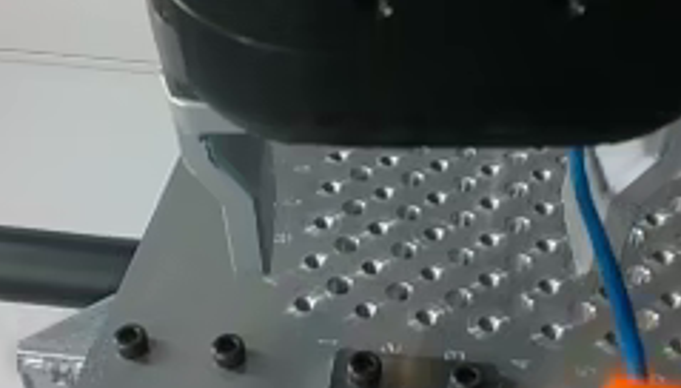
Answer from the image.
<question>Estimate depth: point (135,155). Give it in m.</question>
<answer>Around 1.420 m</answer>
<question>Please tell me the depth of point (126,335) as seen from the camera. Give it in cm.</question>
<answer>Around 26.8 cm</answer>
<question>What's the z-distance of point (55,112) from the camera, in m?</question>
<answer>Around 1.500 m</answer>
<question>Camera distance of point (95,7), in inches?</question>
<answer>Around 59.9 in</answer>
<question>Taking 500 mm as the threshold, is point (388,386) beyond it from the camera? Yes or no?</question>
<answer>No</answer>
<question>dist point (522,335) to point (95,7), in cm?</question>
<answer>Around 138.9 cm</answer>
